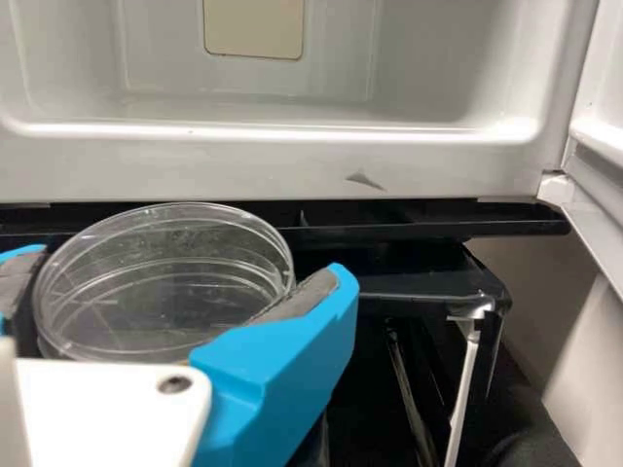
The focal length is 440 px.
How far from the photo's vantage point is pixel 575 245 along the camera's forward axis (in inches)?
11.68

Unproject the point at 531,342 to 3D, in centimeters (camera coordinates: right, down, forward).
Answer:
(17.7, 8.8, 35.0)

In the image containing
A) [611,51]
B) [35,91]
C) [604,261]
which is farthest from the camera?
[35,91]

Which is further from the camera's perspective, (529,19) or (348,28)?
(348,28)

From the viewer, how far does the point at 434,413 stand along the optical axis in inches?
12.05

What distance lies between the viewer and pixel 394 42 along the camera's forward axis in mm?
437

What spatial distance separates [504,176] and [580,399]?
160mm

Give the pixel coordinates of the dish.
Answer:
(166, 293)

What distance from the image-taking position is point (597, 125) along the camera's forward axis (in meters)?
0.192

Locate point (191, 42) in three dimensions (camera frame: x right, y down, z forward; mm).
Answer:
(-120, -191, 441)

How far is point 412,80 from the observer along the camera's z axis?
0.401 metres

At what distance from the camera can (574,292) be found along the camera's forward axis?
0.298 meters

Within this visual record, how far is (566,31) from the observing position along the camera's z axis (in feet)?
0.748

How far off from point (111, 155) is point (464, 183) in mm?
187

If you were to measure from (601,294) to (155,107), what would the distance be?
36.9 centimetres

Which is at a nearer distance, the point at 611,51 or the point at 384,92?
the point at 611,51

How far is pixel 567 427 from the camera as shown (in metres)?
0.303

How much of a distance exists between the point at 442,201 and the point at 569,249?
11.5cm
